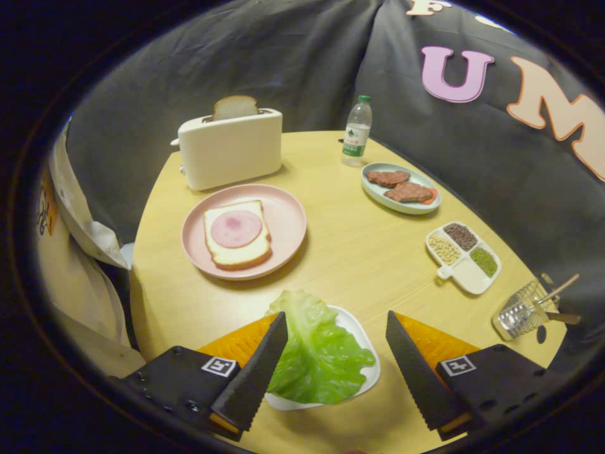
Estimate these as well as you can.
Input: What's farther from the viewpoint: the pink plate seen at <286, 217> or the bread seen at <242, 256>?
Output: The pink plate is farther.
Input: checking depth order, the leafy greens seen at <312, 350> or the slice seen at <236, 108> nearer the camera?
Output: The leafy greens is closer.
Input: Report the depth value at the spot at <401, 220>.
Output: 14.7 in, roughly.
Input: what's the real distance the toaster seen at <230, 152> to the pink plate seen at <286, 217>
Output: Estimated: 7.6 in.
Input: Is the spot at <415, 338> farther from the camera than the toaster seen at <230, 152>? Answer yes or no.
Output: No.
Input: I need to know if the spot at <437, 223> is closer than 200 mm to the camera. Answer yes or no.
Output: No.
